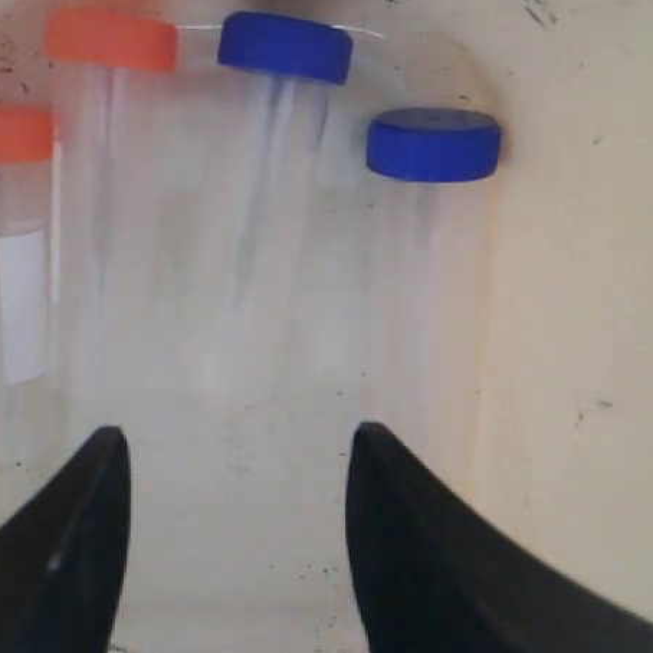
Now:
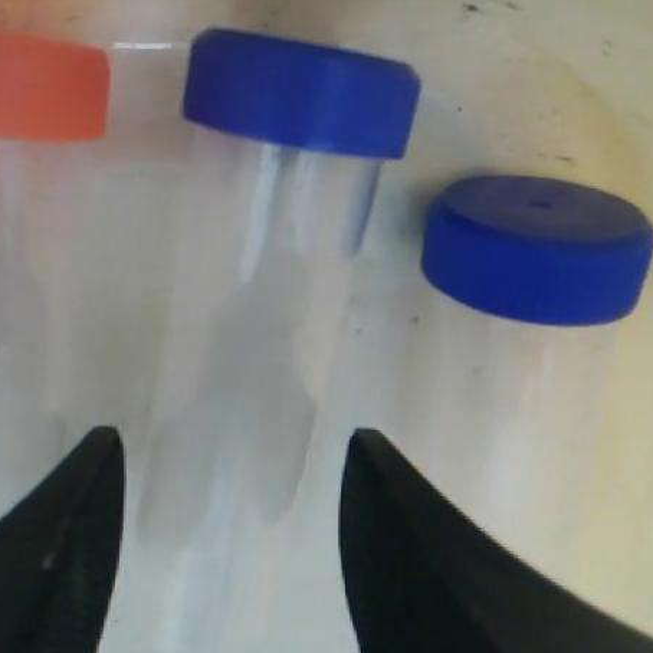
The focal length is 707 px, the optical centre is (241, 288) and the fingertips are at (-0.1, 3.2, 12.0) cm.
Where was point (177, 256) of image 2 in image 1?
[214, 150]
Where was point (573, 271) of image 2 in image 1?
[449, 150]
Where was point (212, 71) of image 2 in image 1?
[234, 34]
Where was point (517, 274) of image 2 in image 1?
[415, 154]
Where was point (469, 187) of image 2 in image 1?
[395, 112]
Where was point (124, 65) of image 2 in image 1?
[186, 38]
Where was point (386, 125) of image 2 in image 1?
[332, 64]
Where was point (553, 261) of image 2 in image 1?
[436, 144]
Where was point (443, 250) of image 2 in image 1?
[377, 147]
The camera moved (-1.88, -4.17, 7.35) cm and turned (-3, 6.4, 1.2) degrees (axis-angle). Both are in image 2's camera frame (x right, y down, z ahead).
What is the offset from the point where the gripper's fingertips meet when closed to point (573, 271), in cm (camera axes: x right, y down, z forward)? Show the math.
Same point in image 1: (449, 150)
Lens distortion: small
With the camera's turn undone = (449, 150) rotated by (3, -6.4, -1.2) degrees = (364, 112)
Disparity in x = 364 - 573 = -209 px
Pixels from centre = 364 - 241 = 123 px
Depth = (focal length · move right - pixels from centre · move ahead) / disparity = (707 · (-1.88) - 123 · 7.35) / (-209) = (-1329.16 - 904.05) / (-209) = -2233.21 / (-209) = 10.7 cm
Right of the camera = (x - centre x) · depth / focal length = (573 - 241) · 10.7 / 707 = 5.0 cm
Down from the camera = (y - centre y) · depth / focal length = (271 - 288) · 10.7 / 707 = -0.3 cm
From the fingertips = (right, down, depth) - fingertips = (5.0, -0.3, 10.7) - (-0.1, 3.2, 12.0) = (5.1, -3.5, -1.3) cm
Would the fingertips close on that exact spot? no
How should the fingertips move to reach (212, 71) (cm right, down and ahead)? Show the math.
Same point in image 1: (234, 34)
Lens distortion: small
With the camera's turn undone = (234, 34) rotated by (3, -6.4, -1.2) degrees = (148, -10)
Disparity in y = -10 - 71 = -81 px
Pixels from centre = -10 - 288 = -298 px
Depth = (focal length · move down - pixels from centre · move ahead) / disparity = (707 · (-4.17) - (-298) · 7.35) / (-81) = (-2948.19 - (-2190.3)) / (-81) = -757.89 / (-81) = 9.4 cm
Right of the camera = (x - centre x) · depth / focal length = (212 - 241) · 9.4 / 707 = -0.4 cm
Down from the camera = (y - centre y) · depth / focal length = (71 - 288) · 9.4 / 707 = -2.9 cm
From the fingertips = (right, down, depth) - fingertips = (-0.4, -2.9, 9.4) - (-0.1, 3.2, 12.0) = (-0.3, -6.1, -2.6) cm
Would the fingertips close on that exact spot? no
